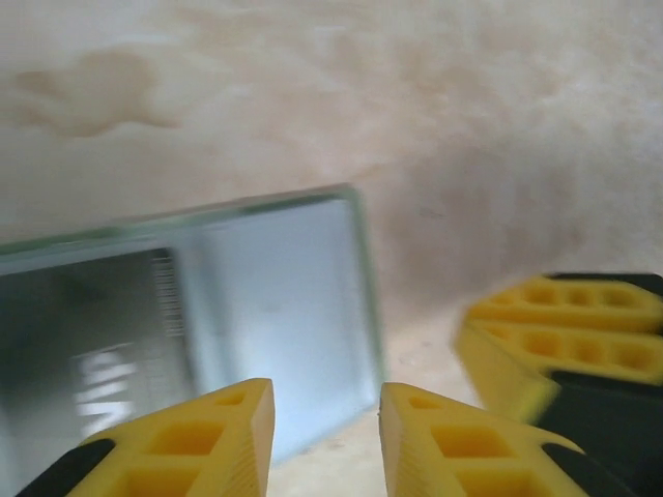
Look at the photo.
Q: the depth at the point at (478, 383)?
A: Roughly 144 mm
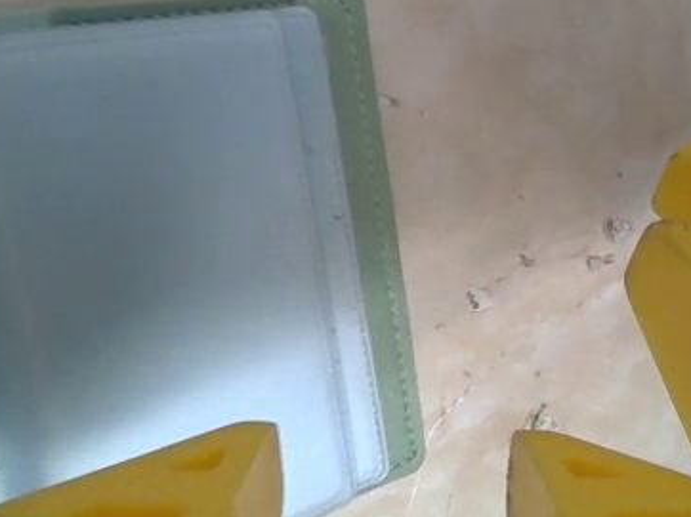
Q: the depth at the point at (634, 434)?
A: Roughly 207 mm
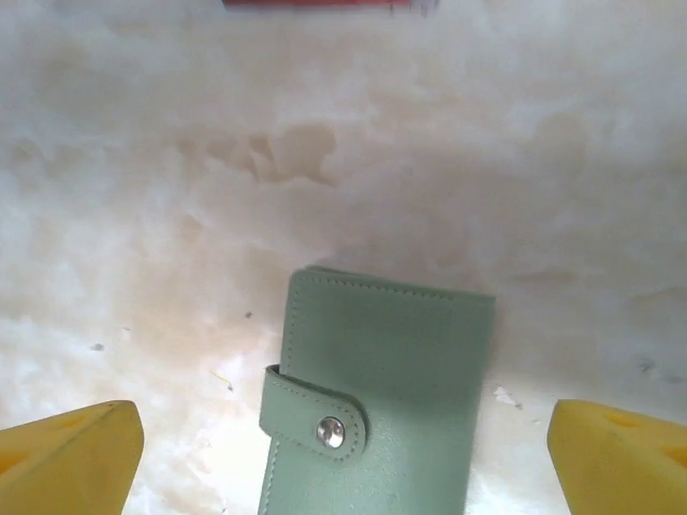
Q: the depth at the point at (14, 333)?
A: Roughly 207 mm
